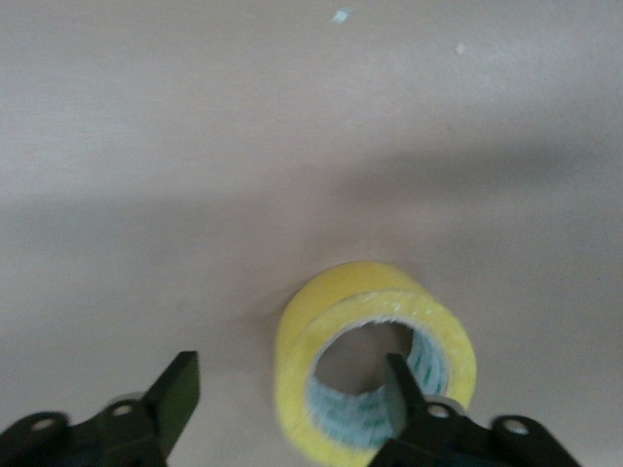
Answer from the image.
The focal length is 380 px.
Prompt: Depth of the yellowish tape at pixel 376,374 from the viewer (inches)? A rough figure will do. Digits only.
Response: 10

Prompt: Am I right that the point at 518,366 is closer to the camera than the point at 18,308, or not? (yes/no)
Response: no

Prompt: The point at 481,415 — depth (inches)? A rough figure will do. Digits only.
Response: 10

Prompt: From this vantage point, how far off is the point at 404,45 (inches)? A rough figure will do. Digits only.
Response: 8

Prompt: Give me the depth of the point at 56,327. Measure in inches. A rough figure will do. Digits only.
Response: 9

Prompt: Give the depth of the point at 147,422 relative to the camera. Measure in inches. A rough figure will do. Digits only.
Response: 4

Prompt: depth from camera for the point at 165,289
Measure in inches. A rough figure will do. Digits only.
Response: 9

